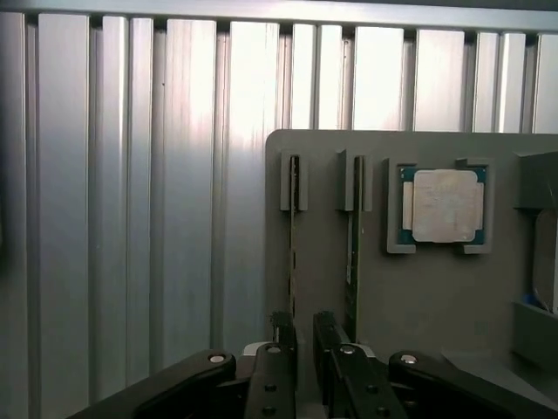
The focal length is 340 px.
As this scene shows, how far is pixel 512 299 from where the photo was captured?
0.719 feet

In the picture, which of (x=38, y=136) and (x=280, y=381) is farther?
(x=38, y=136)

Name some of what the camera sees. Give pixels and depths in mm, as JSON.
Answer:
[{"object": "grey holder", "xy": [418, 296], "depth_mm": 218}, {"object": "square silver processor chip", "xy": [447, 205], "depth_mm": 203}]

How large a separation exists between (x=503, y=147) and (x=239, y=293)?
7.60 inches

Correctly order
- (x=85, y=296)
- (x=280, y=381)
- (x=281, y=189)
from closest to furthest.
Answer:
(x=280, y=381)
(x=281, y=189)
(x=85, y=296)

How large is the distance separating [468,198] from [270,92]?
5.40 inches

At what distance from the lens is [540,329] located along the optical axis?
0.653 feet

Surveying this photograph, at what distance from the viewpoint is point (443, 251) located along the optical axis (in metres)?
0.217

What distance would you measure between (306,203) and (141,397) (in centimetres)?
13.4

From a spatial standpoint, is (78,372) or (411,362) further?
(78,372)

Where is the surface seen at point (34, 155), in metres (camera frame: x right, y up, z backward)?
(-0.154, 0.037, -0.215)

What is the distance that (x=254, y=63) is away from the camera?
21.7 cm

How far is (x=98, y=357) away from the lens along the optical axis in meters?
0.221

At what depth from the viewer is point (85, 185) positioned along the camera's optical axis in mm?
216

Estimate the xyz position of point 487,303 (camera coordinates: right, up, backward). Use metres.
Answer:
(0.135, -0.058, -0.219)

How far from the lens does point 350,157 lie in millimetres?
194

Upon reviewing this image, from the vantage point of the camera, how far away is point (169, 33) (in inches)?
8.45

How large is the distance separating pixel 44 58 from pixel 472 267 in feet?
0.987
